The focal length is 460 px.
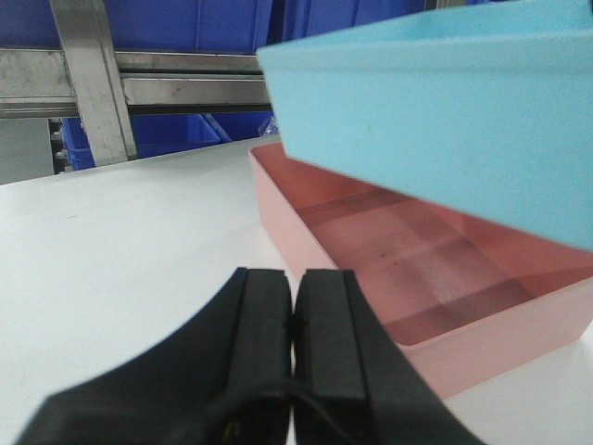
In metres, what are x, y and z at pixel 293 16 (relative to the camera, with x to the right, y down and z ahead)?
(0.013, -0.289, 0.717)

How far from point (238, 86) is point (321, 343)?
2.133 ft

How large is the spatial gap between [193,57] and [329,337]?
2.105 feet

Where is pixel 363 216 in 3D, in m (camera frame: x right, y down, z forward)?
(0.097, 0.018, 0.565)

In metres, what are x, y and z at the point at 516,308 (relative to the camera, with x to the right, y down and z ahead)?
(0.158, 0.073, 0.316)

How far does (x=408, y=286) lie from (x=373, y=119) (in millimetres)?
252

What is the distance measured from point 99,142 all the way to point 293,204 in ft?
0.89

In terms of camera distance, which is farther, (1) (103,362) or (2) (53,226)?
(2) (53,226)

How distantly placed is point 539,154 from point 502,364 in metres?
0.27

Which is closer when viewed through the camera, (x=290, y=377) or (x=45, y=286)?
(x=290, y=377)

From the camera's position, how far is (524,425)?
350 millimetres

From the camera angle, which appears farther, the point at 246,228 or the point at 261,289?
the point at 246,228

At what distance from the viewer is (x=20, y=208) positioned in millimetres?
563

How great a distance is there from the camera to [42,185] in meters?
0.61

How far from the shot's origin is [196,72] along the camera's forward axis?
68.0cm

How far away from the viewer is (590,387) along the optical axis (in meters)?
0.38

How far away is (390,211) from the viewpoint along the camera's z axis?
57.4 centimetres

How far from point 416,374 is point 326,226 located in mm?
472

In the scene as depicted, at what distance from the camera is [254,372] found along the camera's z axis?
0.08m

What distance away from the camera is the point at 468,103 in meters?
0.19

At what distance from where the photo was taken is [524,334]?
1.149 feet

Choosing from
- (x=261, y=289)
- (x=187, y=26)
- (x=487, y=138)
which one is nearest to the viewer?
(x=261, y=289)

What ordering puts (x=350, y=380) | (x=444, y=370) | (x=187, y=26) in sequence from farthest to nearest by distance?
(x=187, y=26) > (x=444, y=370) > (x=350, y=380)
